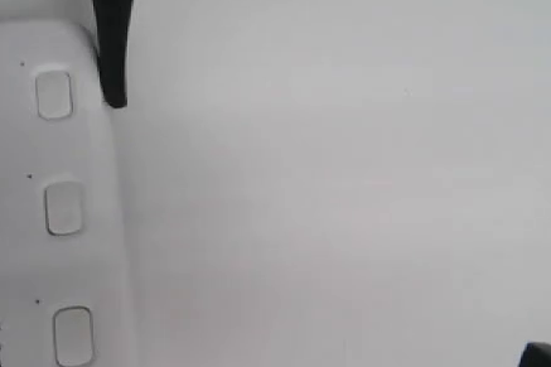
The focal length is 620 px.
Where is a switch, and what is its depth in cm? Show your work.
Location: (72, 322)
Opposite edges: (54, 337), (92, 337)
Size in the image = 92 − 54 = 38 px
Physical size ≈ 1.1 cm
Depth = focal length × physical size / size in the image = 620 × 1.1 / 38 = 17.9 cm
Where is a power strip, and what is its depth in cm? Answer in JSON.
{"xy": [5, 246], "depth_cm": 20.1}
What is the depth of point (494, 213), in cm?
24.2
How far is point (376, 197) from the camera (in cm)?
24.2
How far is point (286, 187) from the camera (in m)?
0.241
